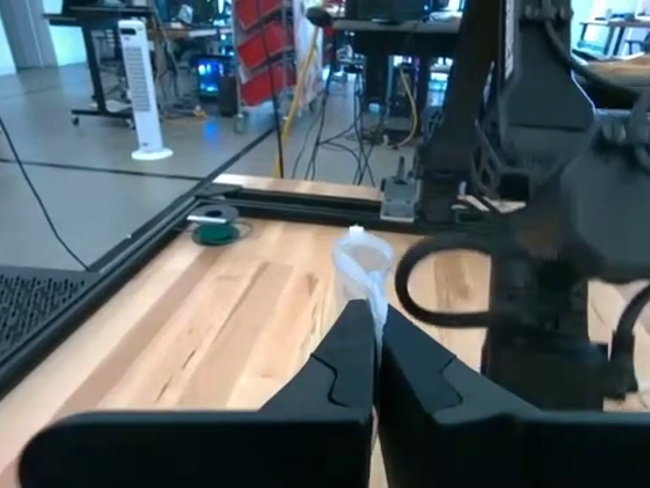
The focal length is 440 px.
1. What's the camera's distance to pixel (113, 326)?
It's about 44.9 cm away.
2. Give me the range from the camera to pixel (317, 370).
The camera is 6.9 cm from pixel (317, 370).
3. Depth estimate for pixel (310, 260), please.
About 57.3 cm.
4. Camera-to-pixel (133, 290) range?
50.4 cm, roughly.
5. what depth is pixel (34, 107) at
The camera is 449.6 cm from pixel (34, 107).
6. Can you tell me whether pixel (605, 456) or pixel (25, 405) is closer to the camera?
Pixel (605, 456).
7. Checking: how far is pixel (133, 290) from pixel (34, 107)?
Somewhere around 506.3 cm.
